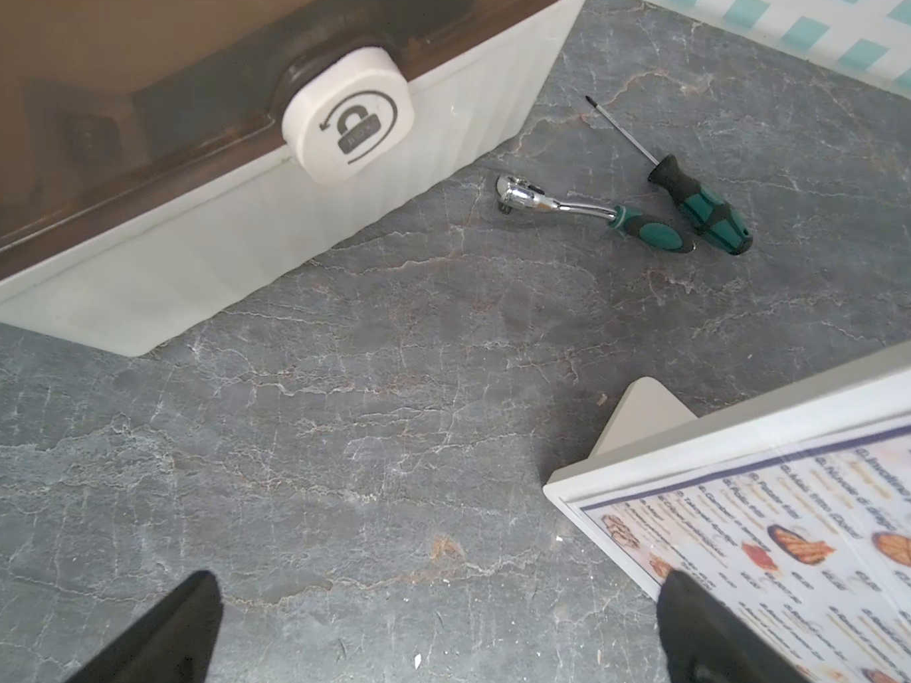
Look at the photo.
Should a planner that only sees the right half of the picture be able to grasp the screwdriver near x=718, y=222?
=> Yes.
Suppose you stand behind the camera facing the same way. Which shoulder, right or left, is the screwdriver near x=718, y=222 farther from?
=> Left.
